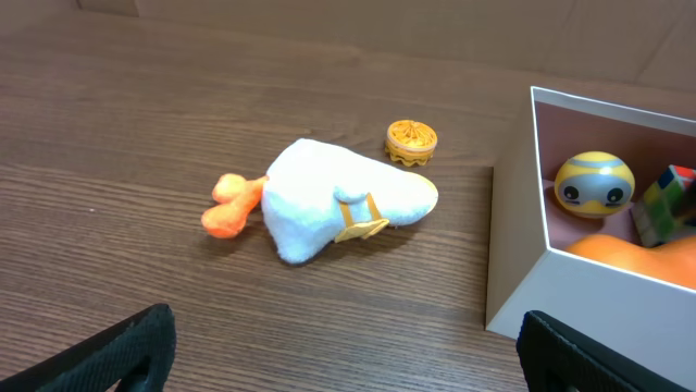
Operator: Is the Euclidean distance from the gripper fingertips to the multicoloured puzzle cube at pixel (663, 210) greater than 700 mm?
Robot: no
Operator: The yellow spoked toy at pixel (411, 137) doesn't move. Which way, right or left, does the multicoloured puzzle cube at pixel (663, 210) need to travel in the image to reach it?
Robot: left
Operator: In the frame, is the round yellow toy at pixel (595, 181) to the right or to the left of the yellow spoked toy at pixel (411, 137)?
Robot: right
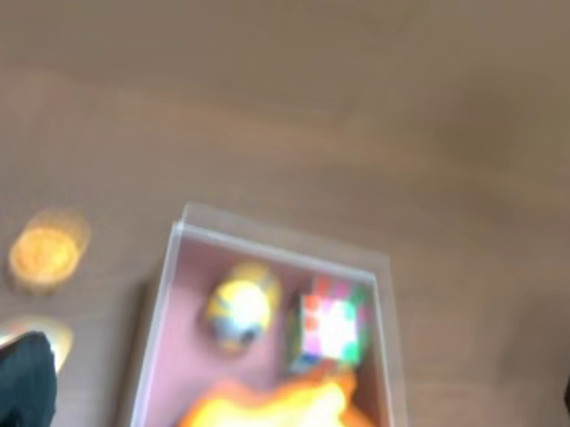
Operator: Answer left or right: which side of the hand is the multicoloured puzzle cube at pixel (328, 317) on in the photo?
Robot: right
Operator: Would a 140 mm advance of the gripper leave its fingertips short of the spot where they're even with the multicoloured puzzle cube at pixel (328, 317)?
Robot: yes
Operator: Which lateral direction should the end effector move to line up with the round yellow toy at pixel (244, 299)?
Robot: left
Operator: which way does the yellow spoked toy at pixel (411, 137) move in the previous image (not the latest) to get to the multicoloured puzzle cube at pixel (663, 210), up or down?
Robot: down
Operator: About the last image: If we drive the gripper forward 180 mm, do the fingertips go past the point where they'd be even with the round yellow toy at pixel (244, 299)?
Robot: no
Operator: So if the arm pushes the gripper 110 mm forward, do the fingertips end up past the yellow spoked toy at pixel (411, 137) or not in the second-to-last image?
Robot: no
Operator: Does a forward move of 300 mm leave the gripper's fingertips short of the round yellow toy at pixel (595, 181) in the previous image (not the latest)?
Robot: no
